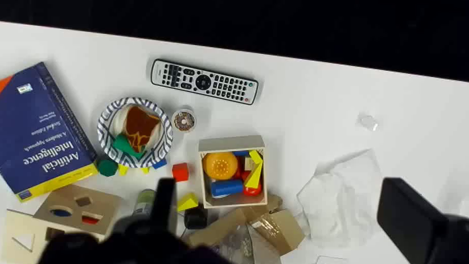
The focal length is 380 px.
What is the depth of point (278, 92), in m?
0.76
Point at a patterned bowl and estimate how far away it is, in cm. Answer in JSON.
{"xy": [107, 117], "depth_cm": 74.9}
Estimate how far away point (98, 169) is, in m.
0.78
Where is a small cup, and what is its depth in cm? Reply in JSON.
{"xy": [184, 120], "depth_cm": 74.2}
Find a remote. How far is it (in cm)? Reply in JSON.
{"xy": [203, 82], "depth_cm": 73.7}
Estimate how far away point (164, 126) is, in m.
0.75
